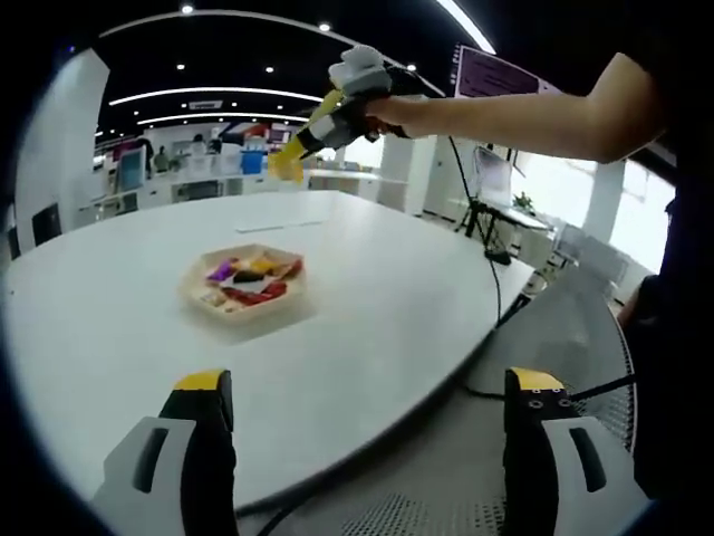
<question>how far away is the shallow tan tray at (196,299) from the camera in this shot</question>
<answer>256 mm.</answer>
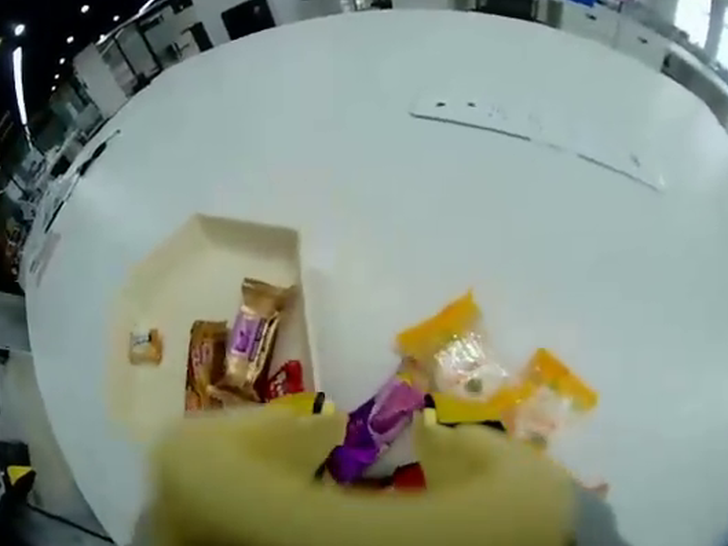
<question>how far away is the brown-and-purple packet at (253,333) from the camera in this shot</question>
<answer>161 mm.</answer>
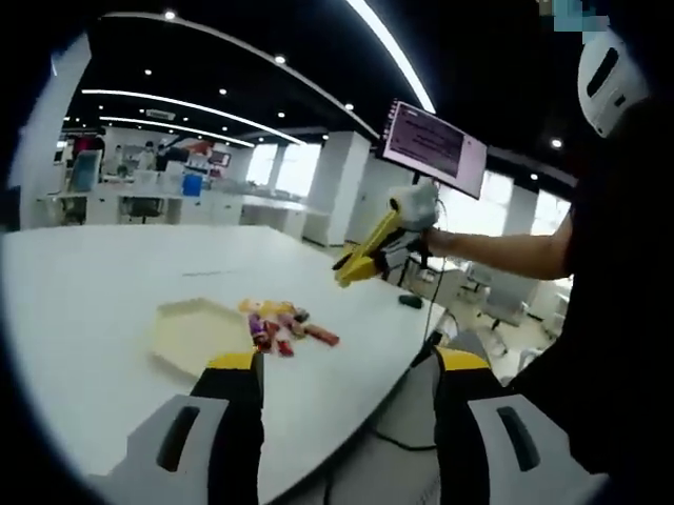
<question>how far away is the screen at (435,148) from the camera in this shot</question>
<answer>916 mm.</answer>
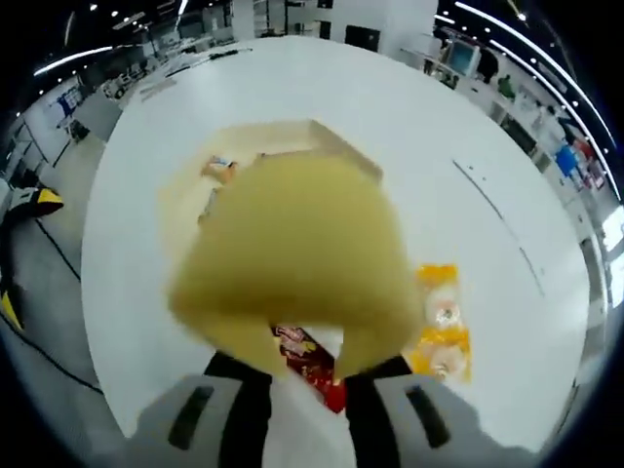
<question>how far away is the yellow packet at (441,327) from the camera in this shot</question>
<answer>128 mm.</answer>
